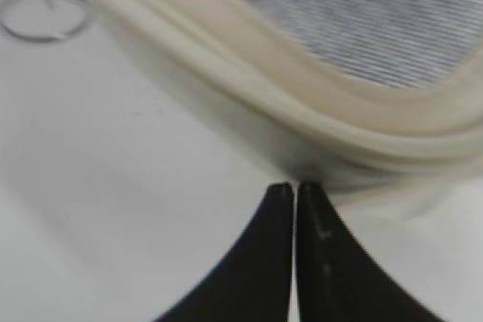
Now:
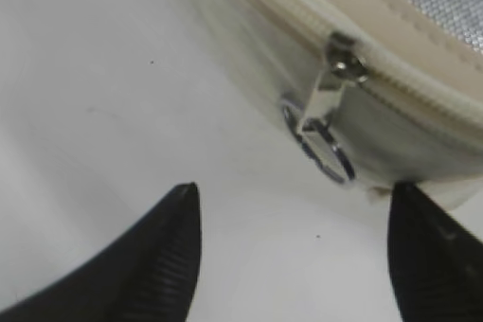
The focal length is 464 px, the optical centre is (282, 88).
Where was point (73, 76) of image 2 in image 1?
[36, 143]
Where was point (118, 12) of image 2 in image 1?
[72, 73]
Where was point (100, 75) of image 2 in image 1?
[63, 138]
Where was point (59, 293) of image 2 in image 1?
on the gripper
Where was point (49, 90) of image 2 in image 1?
[14, 161]
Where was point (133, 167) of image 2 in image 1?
[106, 226]
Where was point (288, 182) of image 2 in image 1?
hidden
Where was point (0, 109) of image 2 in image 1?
out of view
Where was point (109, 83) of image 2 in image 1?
[72, 146]
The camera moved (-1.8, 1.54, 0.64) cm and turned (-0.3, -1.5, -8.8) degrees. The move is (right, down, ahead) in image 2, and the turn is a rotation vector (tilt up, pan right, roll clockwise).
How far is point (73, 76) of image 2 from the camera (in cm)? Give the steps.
Same point in image 1: (36, 143)
Lens distortion: small
Without the rotation = (36, 143) rotated by (0.3, 1.5, 8.8) degrees = (46, 103)
Shift in x = 46 − 73 = -27 px
Pixels from centre = 46 − 282 = -236 px
Depth = (focal length × move right − pixels from centre × move ahead) / shift = (464 × (-1.8) − (-236) × 0.64) / (-27) = (-835.2 − (-151.04)) / (-27) = -684.16 / (-27) = 25.3 cm
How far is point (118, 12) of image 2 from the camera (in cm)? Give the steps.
Same point in image 1: (72, 73)
Lens distortion: small
Without the rotation = (72, 73) rotated by (0.3, 1.5, 8.8) degrees = (91, 40)
Shift in y = 40 − 12 = 28 px
Pixels from centre = 40 − 88 = -48 px
Depth = (focal length × move down − pixels from centre × move ahead) / shift = (464 × 1.54 − (-48) × 0.64) / 28 = (714.56 − (-30.72)) / 28 = 745.28 / 28 = 26.6 cm
